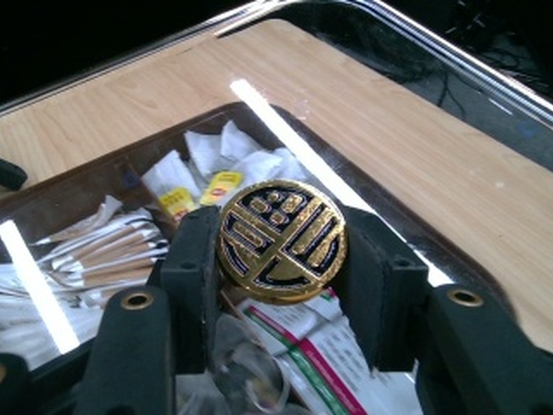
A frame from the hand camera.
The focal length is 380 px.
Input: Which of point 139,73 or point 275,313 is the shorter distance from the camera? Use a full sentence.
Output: Between point 139,73 and point 275,313, the one closer to the camera is point 275,313.
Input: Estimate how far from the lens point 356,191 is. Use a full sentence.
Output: Along the camera's viewing axis, point 356,191 is 270 mm out.
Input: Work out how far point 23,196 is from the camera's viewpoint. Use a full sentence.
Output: The camera's distance to point 23,196 comes out to 236 mm.
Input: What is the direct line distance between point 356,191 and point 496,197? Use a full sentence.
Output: Point 356,191 and point 496,197 sit about 155 mm from each other.
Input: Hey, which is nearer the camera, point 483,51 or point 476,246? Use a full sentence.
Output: Looking at point 483,51 and point 476,246, what sits nearer the lens is point 476,246.
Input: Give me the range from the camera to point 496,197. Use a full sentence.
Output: Point 496,197 appears at a camera distance of 345 mm.
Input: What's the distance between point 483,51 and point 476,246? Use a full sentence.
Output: The 3D distance between point 483,51 and point 476,246 comes to 1840 mm.
